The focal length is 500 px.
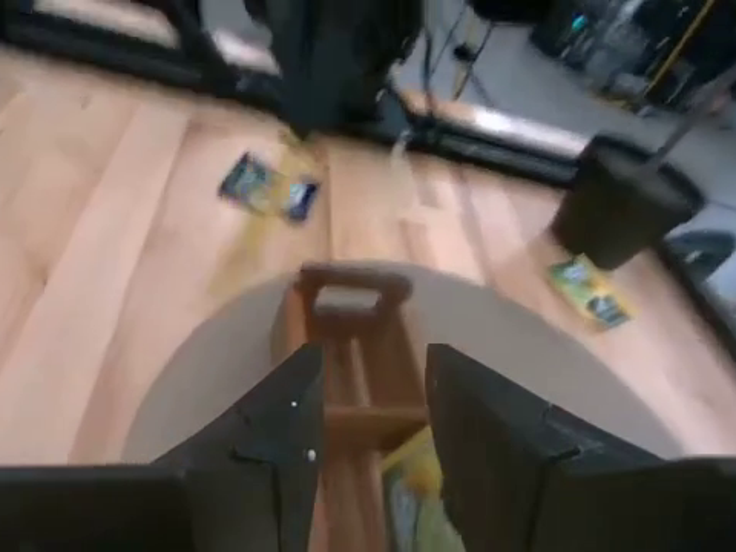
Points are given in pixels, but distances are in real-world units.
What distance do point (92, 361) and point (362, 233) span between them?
23.6cm

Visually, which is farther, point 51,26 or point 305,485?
point 51,26

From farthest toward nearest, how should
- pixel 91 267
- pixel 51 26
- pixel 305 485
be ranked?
pixel 51 26 > pixel 91 267 > pixel 305 485

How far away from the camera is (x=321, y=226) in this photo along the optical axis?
1.373 feet

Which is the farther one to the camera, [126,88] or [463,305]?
[126,88]

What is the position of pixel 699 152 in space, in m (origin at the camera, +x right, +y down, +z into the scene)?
(2.495, -0.930, 3.907)

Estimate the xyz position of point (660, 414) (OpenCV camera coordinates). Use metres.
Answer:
(0.224, 0.107, 0.396)

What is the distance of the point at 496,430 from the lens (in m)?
0.074

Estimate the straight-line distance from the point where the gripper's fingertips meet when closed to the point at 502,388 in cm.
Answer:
3.2

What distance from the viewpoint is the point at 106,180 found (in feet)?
1.209

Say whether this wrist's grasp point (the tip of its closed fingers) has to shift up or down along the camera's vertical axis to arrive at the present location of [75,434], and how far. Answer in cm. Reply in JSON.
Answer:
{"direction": "down", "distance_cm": 5.9}

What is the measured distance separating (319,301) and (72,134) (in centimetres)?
26.5

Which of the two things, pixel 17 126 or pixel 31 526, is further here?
pixel 17 126

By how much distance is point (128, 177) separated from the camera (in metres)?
0.380

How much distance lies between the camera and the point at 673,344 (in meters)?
0.474

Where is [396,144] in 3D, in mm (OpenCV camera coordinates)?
(30, -142, 543)

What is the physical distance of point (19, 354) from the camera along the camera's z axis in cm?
25.3

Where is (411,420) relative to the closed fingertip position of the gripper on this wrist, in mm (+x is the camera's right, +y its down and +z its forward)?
(19, 55, 146)

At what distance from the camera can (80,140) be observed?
1.283 feet

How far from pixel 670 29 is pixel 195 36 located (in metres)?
4.566

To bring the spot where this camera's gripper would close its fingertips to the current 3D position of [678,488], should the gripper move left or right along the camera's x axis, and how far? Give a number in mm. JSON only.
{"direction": "right", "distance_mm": 23}

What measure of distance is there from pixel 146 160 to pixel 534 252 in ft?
1.215

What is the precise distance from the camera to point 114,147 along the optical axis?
1.311 ft

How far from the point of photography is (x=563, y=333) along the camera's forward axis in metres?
0.428

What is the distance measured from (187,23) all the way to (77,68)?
0.117 m

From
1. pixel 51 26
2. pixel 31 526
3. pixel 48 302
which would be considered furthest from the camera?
pixel 51 26

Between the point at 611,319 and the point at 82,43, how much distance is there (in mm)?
564
